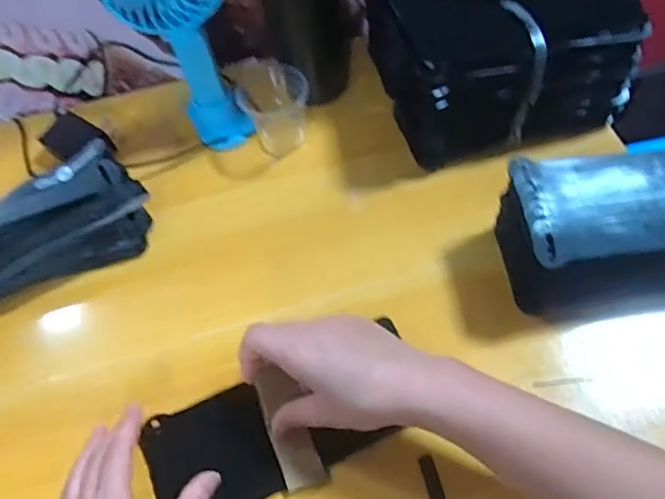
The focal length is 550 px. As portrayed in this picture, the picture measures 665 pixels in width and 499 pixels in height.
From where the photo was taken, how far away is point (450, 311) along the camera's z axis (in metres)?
0.451

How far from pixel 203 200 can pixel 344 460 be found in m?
0.272

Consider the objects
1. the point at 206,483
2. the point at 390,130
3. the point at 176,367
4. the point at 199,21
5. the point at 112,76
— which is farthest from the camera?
the point at 112,76

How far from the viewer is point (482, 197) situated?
471 mm

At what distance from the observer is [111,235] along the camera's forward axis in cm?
48.5

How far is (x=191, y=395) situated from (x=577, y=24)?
45.5 cm

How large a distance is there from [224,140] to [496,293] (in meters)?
0.304

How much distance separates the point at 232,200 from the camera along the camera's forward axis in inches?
20.84

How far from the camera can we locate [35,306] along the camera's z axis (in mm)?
464

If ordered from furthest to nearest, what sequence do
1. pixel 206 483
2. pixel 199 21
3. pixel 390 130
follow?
pixel 390 130 → pixel 199 21 → pixel 206 483

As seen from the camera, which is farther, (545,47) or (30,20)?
(30,20)

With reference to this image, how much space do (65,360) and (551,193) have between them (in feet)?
1.288

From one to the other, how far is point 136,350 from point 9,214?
15.5cm

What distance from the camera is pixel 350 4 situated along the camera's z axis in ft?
2.033

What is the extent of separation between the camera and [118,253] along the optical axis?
0.491 metres

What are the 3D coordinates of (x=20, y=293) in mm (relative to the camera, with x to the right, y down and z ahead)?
(-262, 37, 479)

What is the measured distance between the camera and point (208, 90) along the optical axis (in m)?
0.539

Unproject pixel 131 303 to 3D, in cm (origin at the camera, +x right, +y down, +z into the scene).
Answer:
(-16.7, 4.5, 47.0)

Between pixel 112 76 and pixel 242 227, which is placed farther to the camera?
pixel 112 76

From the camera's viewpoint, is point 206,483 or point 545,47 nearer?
point 206,483

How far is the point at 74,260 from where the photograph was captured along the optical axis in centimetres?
48.5

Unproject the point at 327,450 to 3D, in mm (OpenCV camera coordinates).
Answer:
(-3, 142, 391)

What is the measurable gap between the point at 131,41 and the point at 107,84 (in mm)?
63
